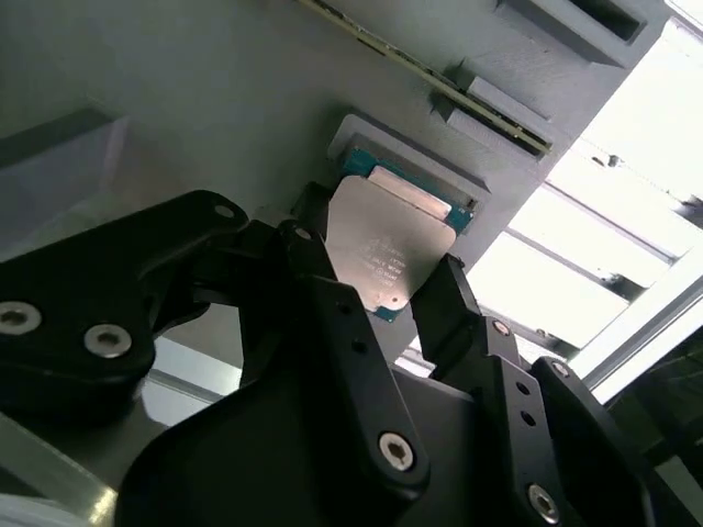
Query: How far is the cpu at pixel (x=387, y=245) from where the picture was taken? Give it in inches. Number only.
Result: 6
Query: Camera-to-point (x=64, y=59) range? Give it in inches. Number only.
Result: 6
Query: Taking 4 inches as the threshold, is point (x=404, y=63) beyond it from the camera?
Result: Yes.
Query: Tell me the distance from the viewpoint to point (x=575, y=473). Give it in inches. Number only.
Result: 4
